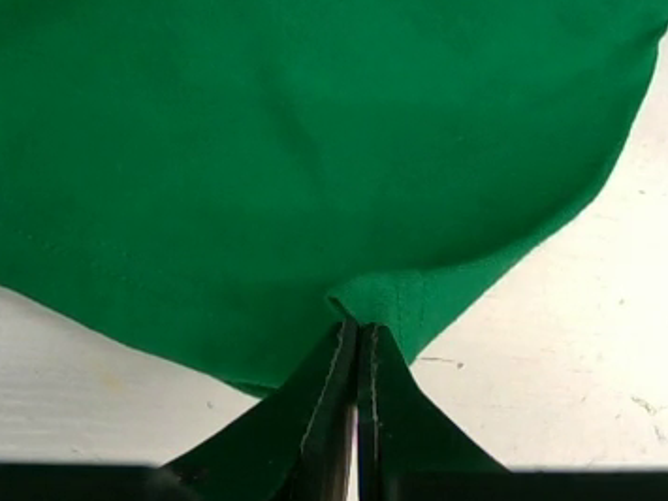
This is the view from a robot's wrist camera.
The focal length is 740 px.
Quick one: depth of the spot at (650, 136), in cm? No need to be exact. Close to 26 centimeters.
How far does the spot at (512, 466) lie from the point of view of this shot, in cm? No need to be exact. That's 29 centimeters.
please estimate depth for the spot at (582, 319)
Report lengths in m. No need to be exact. Estimated at 0.28 meters.
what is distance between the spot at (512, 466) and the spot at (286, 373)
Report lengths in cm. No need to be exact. Just about 12 centimeters.
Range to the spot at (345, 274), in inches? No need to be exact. 9 inches, roughly.
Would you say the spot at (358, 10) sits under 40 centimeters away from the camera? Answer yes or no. Yes
